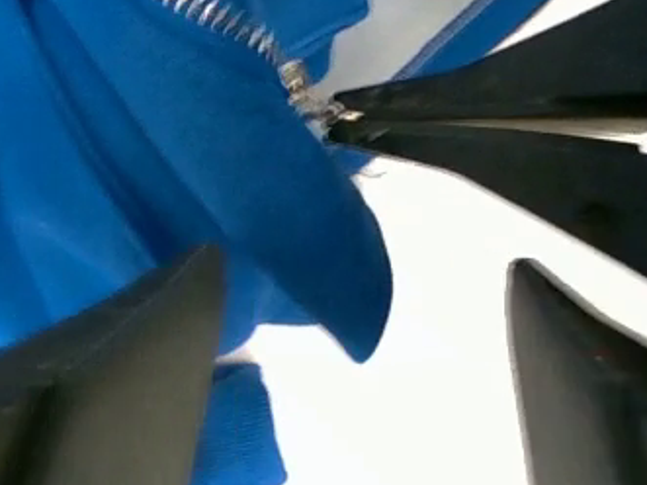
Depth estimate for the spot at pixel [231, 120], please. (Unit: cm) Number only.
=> 17
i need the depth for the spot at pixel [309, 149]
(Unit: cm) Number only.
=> 17
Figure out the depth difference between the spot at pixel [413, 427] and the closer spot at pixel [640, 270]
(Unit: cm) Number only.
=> 28
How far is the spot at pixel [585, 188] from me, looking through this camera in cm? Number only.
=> 11
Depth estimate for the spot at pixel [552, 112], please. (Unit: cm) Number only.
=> 12
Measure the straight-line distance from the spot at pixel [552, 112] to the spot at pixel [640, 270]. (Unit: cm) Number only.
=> 3
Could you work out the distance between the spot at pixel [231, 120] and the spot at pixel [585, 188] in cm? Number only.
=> 8
